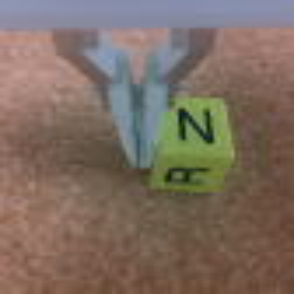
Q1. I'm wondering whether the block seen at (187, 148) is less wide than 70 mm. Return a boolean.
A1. true

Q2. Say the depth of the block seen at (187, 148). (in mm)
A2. 176

